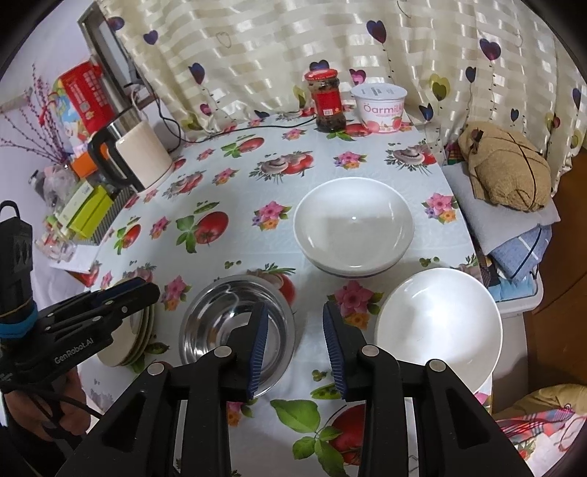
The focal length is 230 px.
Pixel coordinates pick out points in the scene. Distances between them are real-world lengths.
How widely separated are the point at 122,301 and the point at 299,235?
0.160 m

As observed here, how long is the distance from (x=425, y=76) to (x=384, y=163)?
1.110 ft

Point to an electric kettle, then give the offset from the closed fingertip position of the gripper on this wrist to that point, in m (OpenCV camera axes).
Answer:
(134, 158), offset (-0.399, -0.267, 0.303)

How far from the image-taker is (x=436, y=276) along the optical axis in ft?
0.513

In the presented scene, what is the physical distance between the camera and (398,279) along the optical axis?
22.3cm

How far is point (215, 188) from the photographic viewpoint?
16.13 inches

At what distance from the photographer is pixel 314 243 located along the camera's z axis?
8.35 inches

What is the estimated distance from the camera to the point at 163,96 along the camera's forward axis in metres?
0.432

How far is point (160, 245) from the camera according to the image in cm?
36.5

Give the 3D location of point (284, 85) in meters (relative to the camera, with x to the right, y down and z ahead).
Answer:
(-0.022, -0.415, 0.461)

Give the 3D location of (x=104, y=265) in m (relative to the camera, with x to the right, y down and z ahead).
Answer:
(-0.445, 0.038, 0.398)

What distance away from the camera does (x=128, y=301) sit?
136 millimetres

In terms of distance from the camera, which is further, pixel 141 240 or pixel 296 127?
pixel 296 127

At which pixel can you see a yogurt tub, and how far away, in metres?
(382,105), 0.330 metres

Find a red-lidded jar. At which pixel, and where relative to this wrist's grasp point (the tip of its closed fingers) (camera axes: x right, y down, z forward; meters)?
(328, 101), offset (0.069, -0.323, 0.236)

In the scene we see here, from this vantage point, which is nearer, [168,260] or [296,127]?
[168,260]

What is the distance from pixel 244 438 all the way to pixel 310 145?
479 millimetres

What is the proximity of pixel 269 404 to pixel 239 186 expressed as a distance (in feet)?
1.131

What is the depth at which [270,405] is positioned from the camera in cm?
18.4

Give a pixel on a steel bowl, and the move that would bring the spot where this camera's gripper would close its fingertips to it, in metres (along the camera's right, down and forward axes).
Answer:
(228, 319), offset (-0.076, 0.044, 0.116)

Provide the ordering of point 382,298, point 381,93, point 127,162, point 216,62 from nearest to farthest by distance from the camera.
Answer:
point 382,298
point 381,93
point 216,62
point 127,162
